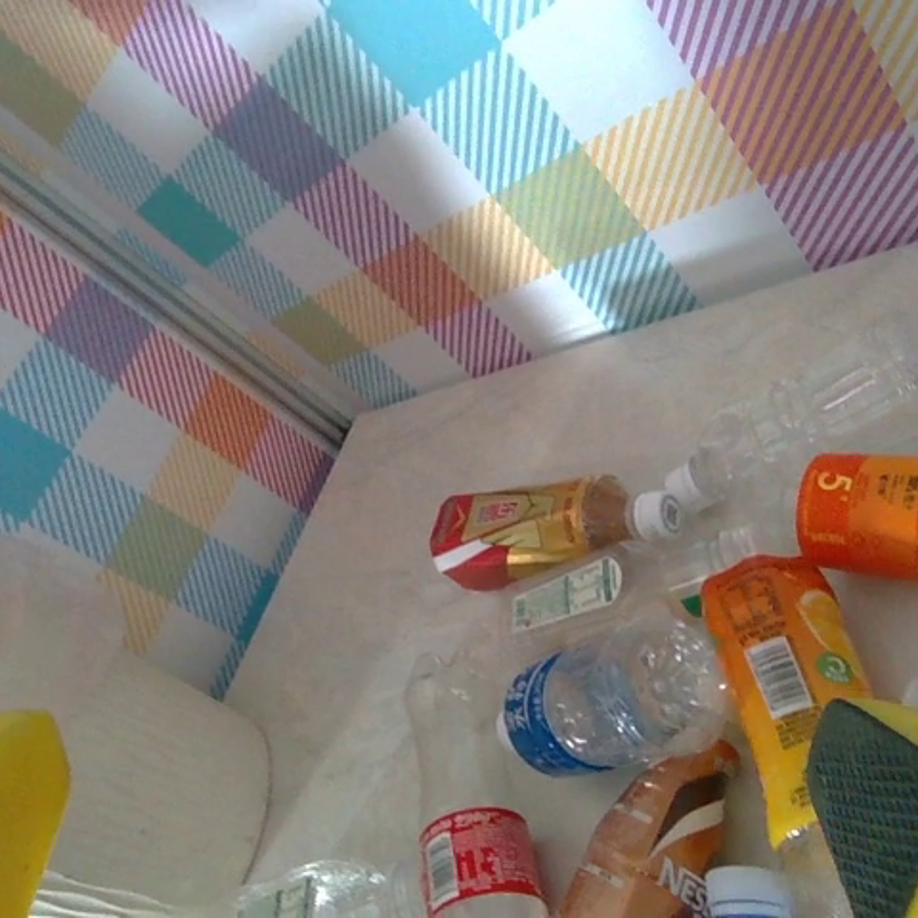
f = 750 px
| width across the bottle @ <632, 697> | 6.4 centimeters |
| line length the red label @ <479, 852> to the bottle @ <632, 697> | 12.7 centimeters |
